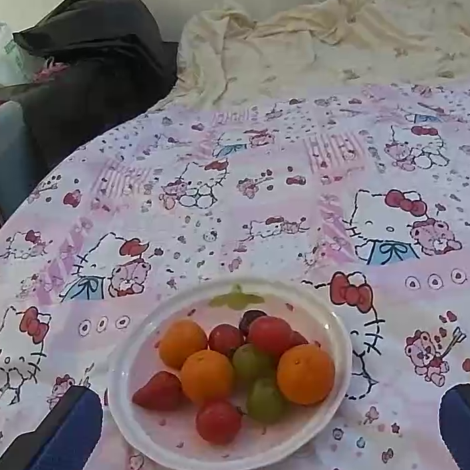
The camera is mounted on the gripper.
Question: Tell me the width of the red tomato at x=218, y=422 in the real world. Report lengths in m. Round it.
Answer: around 0.03 m

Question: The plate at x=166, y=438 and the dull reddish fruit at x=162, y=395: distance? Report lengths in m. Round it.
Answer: around 0.04 m

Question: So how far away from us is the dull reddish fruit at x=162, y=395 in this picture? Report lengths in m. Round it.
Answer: around 0.31 m

